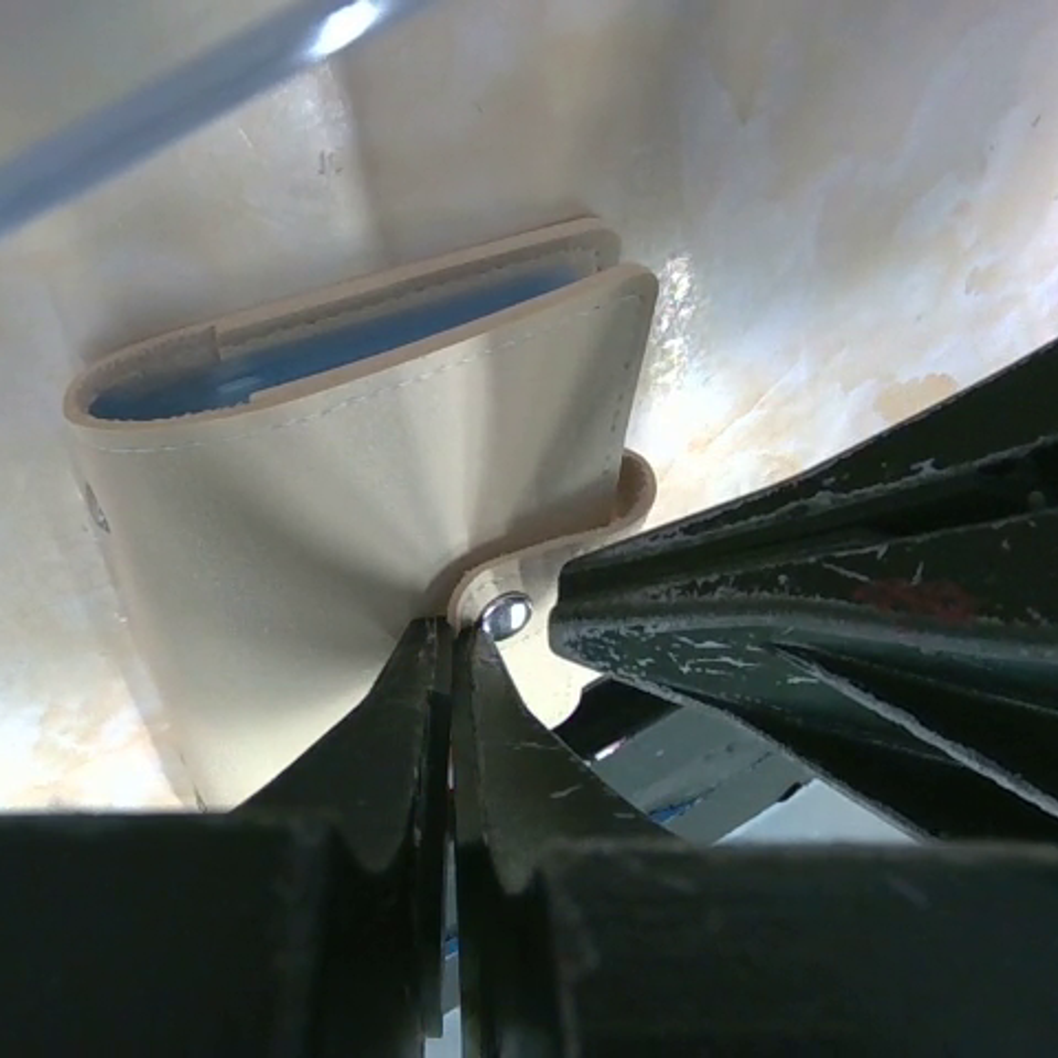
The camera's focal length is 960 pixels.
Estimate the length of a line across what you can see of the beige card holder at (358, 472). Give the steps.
Physical size ~ 7.6 cm
Edge pixels: (118, 585), (633, 454)
Apparent size = sqrt((633 - 118)**2 + (585 - 454)**2) = 531 px
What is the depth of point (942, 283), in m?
0.187
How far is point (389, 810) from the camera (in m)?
0.078
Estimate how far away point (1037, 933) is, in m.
0.031
